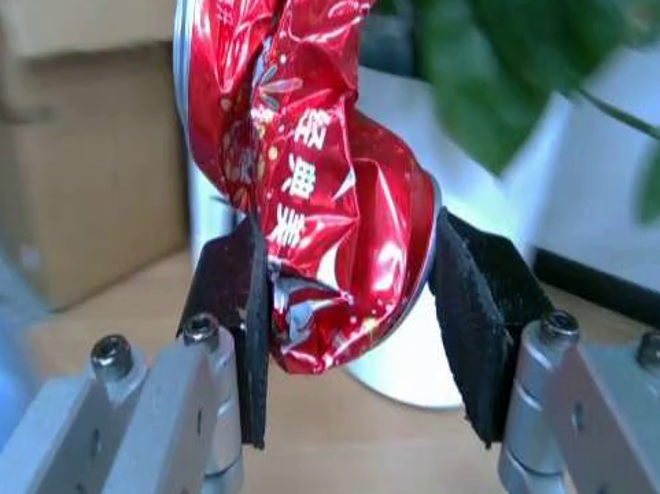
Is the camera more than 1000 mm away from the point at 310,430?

No.

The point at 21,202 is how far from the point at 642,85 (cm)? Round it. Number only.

123

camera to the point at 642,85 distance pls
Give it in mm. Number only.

896

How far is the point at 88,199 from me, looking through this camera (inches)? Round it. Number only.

33

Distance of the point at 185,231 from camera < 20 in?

No.

